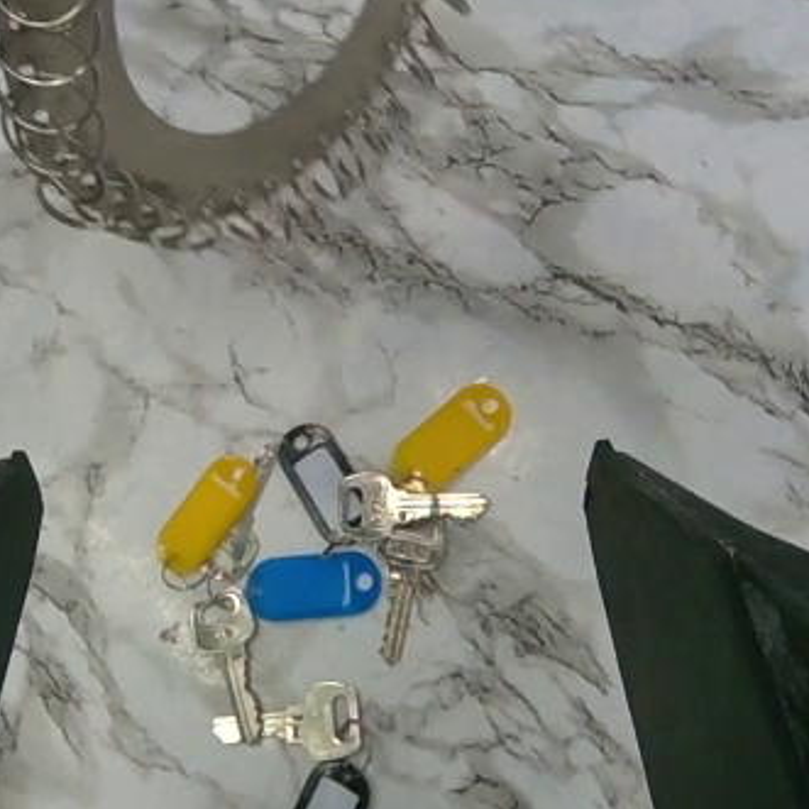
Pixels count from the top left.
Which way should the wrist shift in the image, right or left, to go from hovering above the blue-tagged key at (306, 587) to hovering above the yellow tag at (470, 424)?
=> right
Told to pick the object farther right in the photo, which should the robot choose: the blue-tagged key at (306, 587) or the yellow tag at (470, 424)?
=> the yellow tag
